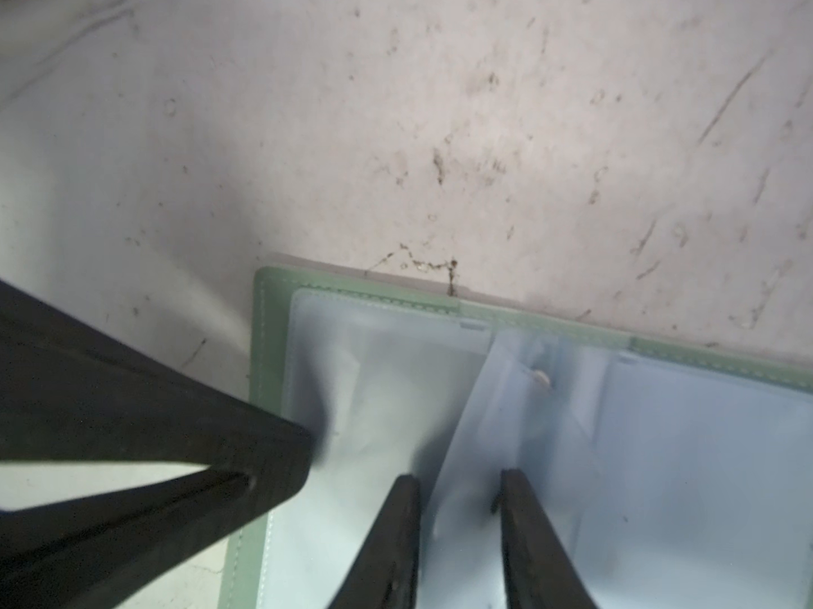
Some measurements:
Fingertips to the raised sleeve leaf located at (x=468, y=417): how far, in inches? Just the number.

0.7

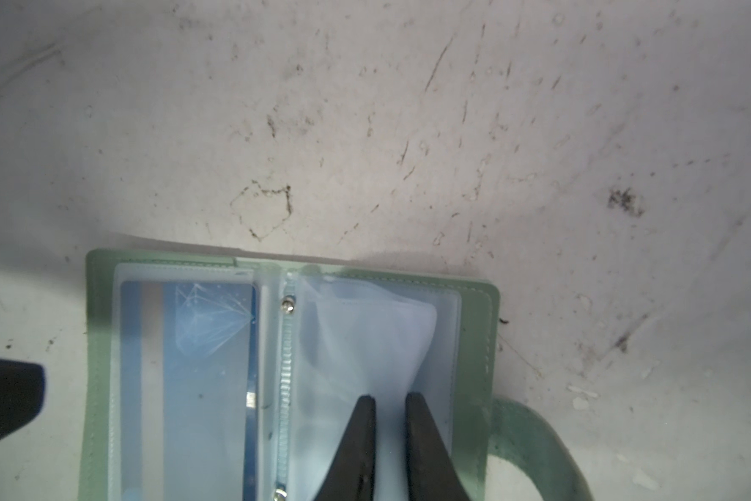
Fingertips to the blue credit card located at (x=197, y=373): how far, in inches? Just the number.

3.2

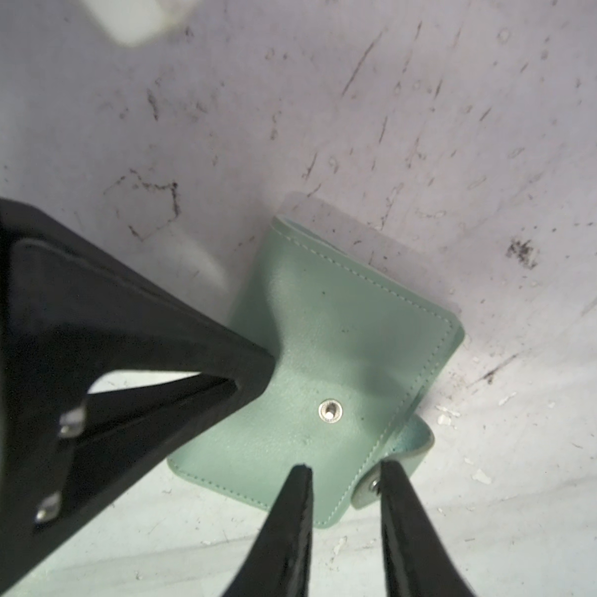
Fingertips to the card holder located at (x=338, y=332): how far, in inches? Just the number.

1.8

